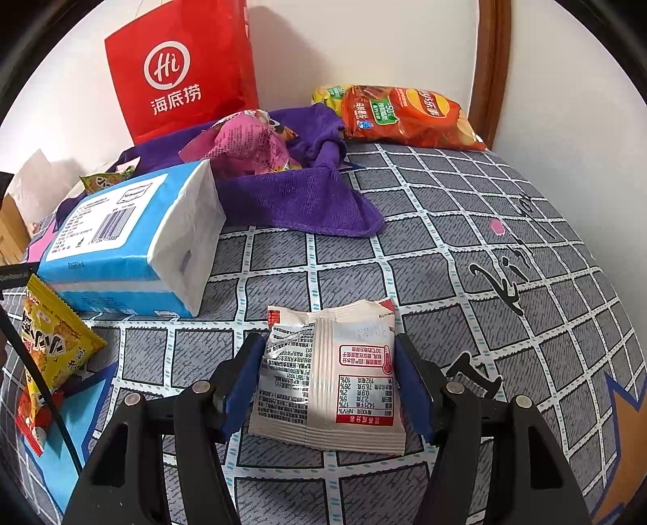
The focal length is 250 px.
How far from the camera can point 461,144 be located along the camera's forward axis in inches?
10.44

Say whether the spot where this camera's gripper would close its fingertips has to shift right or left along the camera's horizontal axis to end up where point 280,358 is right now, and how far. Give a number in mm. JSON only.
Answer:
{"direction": "left", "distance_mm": 22}

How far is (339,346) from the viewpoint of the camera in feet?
0.343

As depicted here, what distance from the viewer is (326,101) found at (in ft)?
0.975

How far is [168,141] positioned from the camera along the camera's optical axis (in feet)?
0.924

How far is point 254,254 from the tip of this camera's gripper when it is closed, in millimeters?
76

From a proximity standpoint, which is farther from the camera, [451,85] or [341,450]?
[451,85]

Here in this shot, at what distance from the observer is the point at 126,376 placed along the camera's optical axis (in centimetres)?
10.2

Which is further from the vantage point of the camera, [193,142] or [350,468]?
[193,142]

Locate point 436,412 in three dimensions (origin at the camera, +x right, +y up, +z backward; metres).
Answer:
(0.033, -0.042, -0.062)

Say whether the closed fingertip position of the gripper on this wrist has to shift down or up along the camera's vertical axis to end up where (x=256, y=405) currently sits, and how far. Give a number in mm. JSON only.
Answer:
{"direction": "down", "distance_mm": 21}

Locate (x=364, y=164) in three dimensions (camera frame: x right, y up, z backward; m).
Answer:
(0.036, 0.110, -0.231)

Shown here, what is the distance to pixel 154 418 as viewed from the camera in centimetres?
5.5

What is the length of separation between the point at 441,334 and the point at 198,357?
0.417 feet

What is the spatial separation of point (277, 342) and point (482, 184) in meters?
0.257

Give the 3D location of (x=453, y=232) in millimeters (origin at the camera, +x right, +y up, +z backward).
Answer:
(91, 31, -165)

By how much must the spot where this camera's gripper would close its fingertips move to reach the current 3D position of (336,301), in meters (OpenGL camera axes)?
(0.003, 0.022, -0.005)

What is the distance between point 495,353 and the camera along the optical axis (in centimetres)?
10.5

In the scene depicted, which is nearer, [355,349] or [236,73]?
[355,349]

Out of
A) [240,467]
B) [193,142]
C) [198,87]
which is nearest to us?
[240,467]

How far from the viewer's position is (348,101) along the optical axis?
26.6 centimetres

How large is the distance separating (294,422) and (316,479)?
0.090 feet

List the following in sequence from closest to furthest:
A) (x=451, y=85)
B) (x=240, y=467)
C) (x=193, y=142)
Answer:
(x=240, y=467)
(x=193, y=142)
(x=451, y=85)

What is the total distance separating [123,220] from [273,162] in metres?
0.126

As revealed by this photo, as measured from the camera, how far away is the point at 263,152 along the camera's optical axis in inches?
7.02

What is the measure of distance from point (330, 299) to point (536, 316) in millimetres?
134

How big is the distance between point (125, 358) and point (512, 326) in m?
0.232
